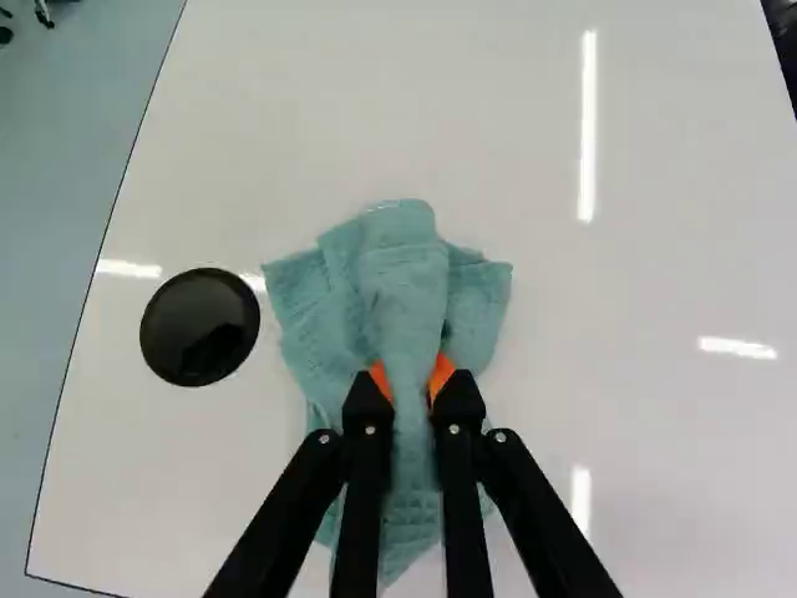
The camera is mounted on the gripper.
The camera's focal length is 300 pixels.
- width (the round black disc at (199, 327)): 3.6 inches
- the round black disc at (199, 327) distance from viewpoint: 8.7 inches
